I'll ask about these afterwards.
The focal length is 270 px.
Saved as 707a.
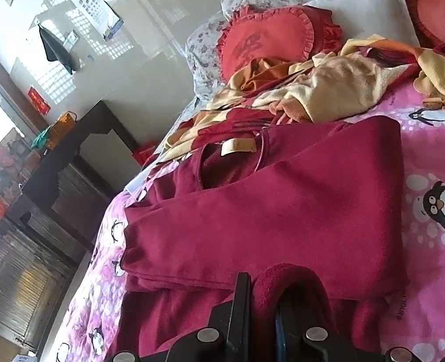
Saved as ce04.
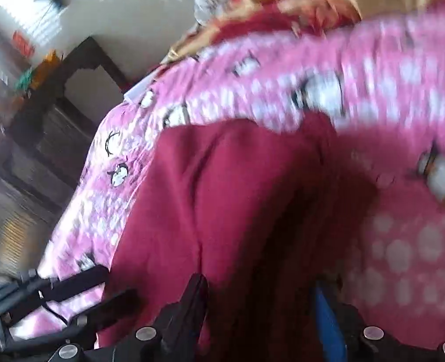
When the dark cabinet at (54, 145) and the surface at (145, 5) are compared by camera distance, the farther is the dark cabinet at (54, 145).
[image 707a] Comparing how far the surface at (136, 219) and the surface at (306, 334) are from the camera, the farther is the surface at (136, 219).
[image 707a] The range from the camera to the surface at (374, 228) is 18.2 centimeters.
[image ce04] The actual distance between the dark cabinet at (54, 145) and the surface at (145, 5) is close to 144.1 centimeters.
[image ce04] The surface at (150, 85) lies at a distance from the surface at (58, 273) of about 33.7 centimeters.
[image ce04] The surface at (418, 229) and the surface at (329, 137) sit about 8.3 centimeters from each other.
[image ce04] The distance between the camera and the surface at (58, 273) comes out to 33.1 centimeters.
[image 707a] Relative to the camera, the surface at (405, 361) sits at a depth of 5.1 centimeters.
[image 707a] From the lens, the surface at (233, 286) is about 26.1 centimeters away.
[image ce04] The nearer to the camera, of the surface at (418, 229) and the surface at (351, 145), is the surface at (418, 229).
